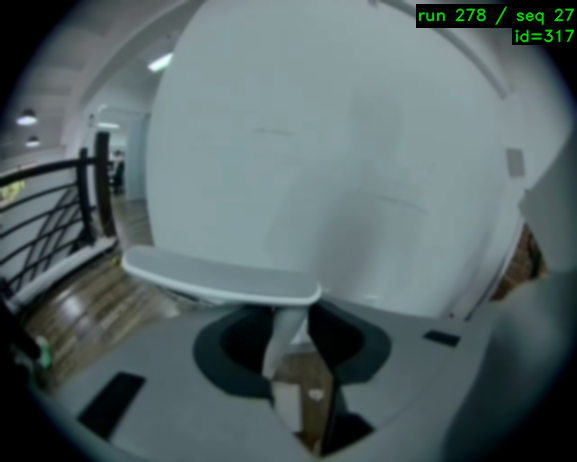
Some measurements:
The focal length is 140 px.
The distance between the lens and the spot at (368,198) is 453 mm.
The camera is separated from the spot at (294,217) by 504 mm.
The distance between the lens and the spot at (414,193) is 421 mm.
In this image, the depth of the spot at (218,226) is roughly 546 mm.
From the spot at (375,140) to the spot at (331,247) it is 436 mm.
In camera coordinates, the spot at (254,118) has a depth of 394 mm.
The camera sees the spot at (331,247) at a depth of 532 mm.
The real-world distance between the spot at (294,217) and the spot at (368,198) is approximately 285 mm.
